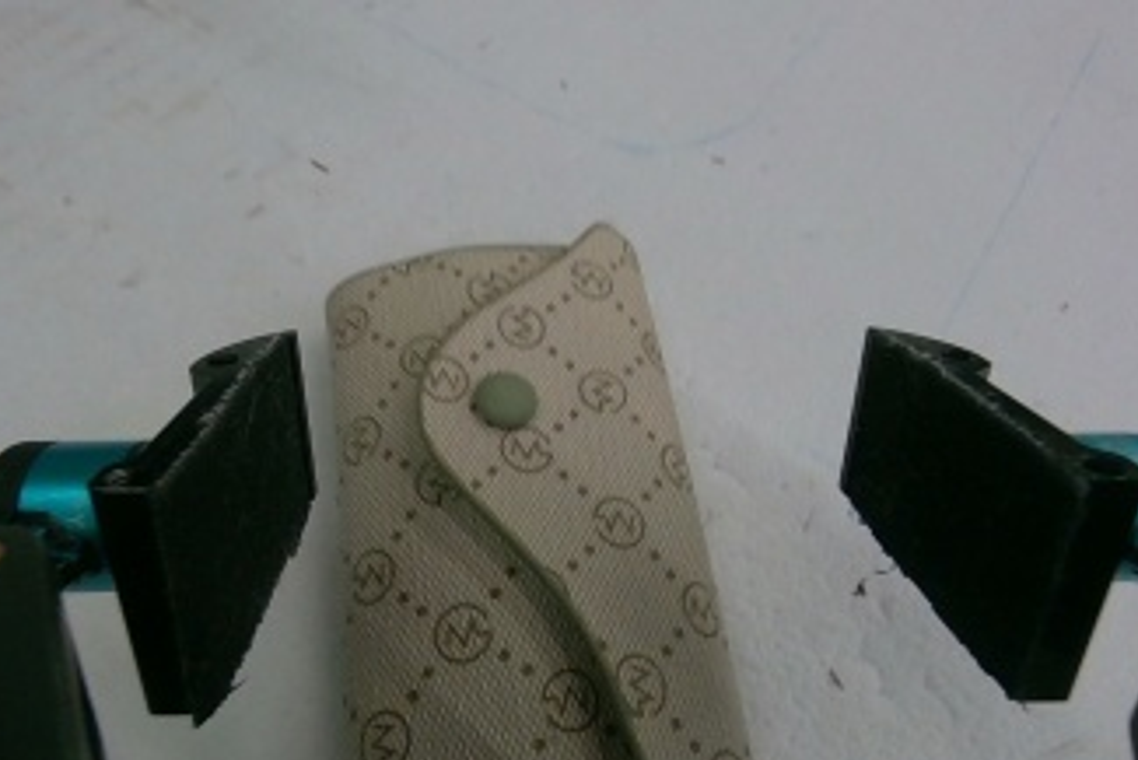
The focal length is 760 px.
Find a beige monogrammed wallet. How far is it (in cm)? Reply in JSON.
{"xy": [547, 723], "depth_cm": 10.5}
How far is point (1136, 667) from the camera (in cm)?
14.2
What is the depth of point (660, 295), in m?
0.180
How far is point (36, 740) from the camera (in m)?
0.049
